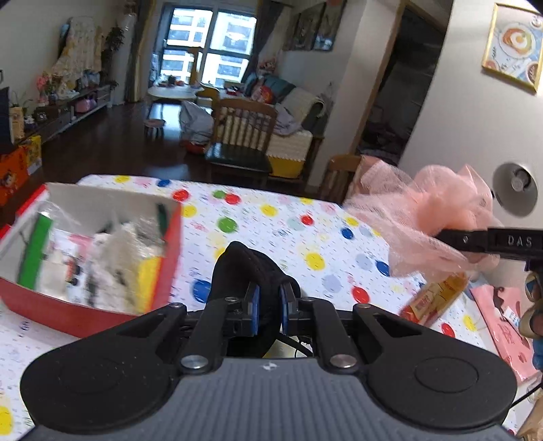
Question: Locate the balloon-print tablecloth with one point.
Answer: column 305, row 237

